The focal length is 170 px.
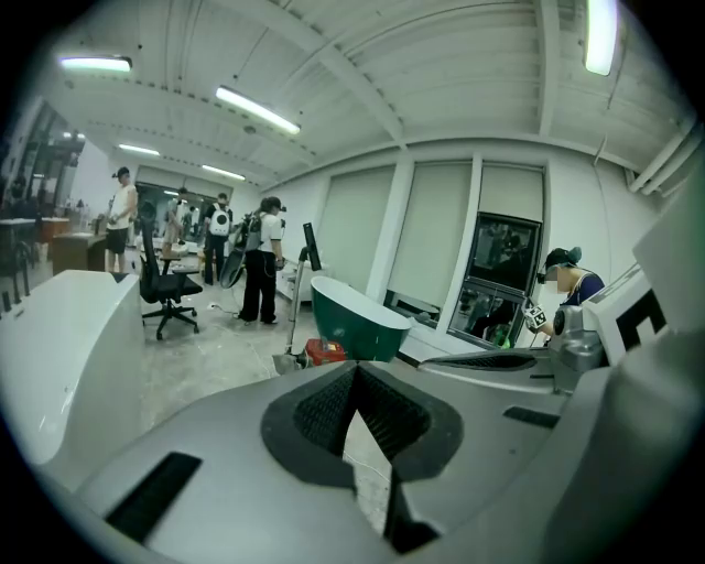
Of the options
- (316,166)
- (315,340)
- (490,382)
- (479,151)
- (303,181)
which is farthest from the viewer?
(303,181)

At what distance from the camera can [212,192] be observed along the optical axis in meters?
3.653

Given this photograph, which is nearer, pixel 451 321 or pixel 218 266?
pixel 451 321

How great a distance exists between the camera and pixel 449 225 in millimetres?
1764

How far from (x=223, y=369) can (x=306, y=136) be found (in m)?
3.410

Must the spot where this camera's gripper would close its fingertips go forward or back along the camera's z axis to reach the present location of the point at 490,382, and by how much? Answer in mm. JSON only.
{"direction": "back", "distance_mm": 36}

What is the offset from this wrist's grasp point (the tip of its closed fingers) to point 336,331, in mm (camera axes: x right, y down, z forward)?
(-197, 483, 1569)

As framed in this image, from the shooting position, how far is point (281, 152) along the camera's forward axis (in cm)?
288.8

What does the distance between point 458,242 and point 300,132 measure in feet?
9.769

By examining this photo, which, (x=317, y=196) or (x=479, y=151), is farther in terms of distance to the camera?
(x=317, y=196)

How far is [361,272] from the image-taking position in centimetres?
251.9

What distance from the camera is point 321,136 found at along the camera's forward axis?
2.254 m

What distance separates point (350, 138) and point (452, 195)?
1.843m

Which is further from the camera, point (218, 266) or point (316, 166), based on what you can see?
point (316, 166)

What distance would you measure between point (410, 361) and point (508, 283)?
1385mm

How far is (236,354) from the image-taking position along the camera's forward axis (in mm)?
1203

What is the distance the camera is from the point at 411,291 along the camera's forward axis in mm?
2038

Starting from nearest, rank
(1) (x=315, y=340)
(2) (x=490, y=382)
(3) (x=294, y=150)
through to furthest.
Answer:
(2) (x=490, y=382) → (1) (x=315, y=340) → (3) (x=294, y=150)

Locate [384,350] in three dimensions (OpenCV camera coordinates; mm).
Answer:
(288, 683, 1503)

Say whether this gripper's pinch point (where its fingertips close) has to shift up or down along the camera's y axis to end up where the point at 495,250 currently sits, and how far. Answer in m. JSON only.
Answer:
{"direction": "up", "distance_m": 0.370}

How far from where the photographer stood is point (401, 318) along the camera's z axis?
173.5 cm

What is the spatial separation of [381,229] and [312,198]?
194.2 cm

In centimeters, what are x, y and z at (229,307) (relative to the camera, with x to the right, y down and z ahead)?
(-169.5, 38.7, 193.5)

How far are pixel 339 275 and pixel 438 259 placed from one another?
1.580 meters

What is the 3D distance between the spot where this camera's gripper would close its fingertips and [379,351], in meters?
1.559

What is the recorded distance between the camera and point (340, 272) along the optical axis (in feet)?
9.123

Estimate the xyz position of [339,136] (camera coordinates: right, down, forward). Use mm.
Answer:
(-242, -2325, 2199)
